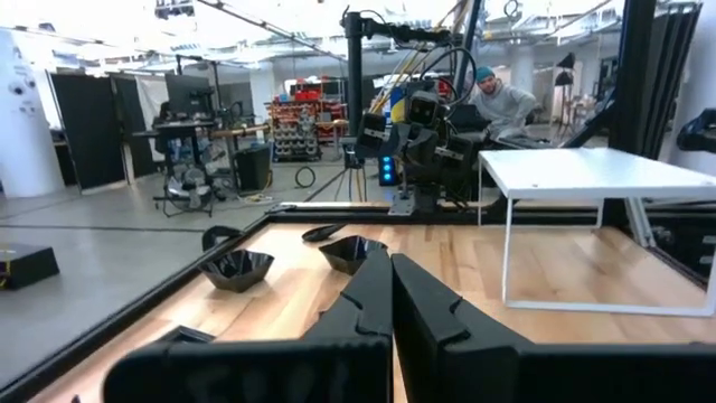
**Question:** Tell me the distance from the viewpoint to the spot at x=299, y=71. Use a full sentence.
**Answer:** Looking through the camera, the spot at x=299, y=71 is about 4.662 metres away.

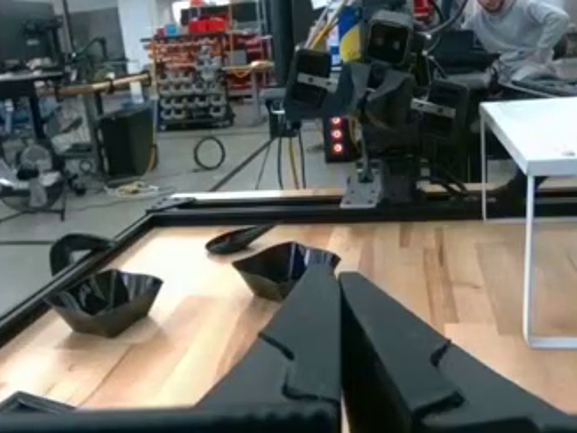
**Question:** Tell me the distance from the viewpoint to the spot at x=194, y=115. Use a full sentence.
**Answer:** Looking through the camera, the spot at x=194, y=115 is about 4.854 metres away.

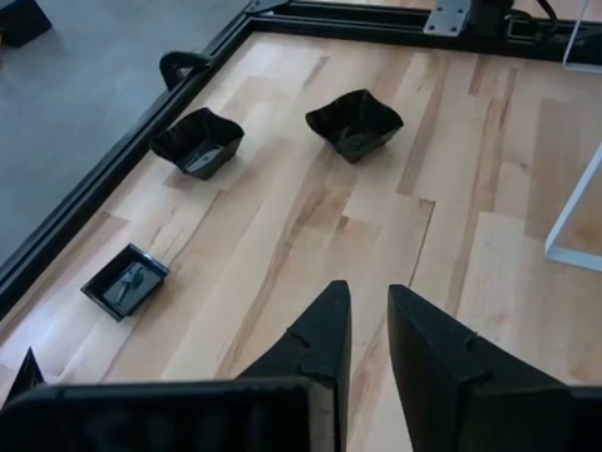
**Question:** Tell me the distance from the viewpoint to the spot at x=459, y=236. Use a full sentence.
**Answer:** Looking through the camera, the spot at x=459, y=236 is about 0.379 metres away.

